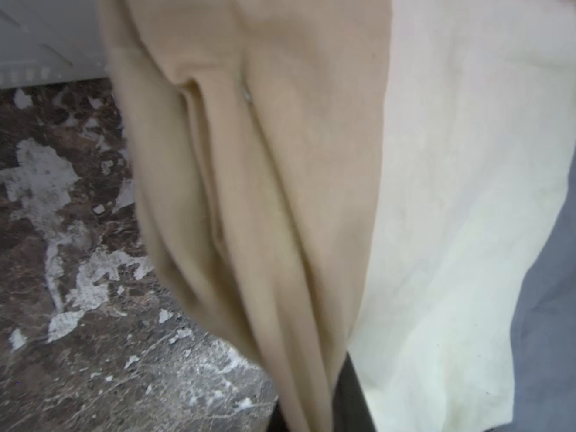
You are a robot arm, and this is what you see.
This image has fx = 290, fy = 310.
Taking depth into account, pixel x=318, y=406 and pixel x=435, y=307 are 73 mm apart.
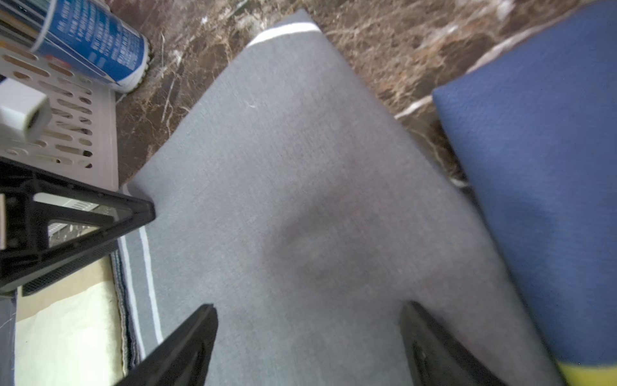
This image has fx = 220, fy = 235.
Taking depth into account, pixel x=188, y=88 and pixel x=407, y=130 are 198 mm apart.
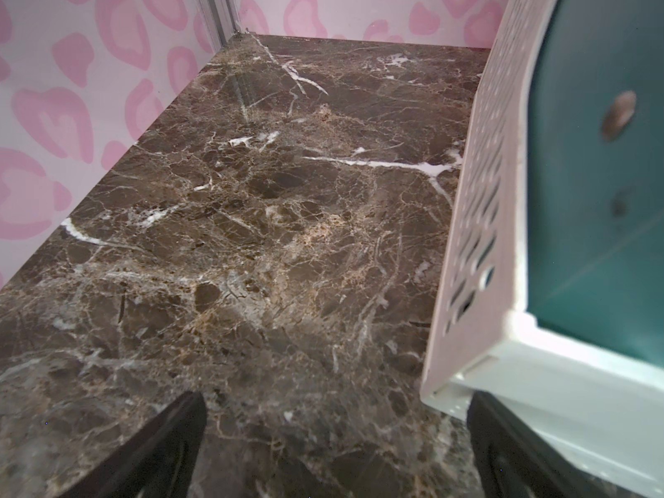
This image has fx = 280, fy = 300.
Taking depth into account, pixel x=187, y=66 and pixel x=184, y=62 are 5 mm apart.
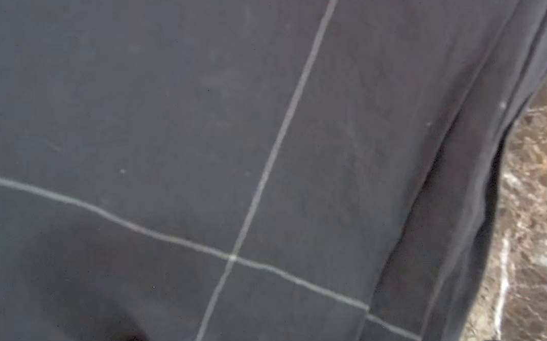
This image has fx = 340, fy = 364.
Taking depth into account, pixel x=336, y=228 and pixel x=227, y=188 are 34 mm apart.
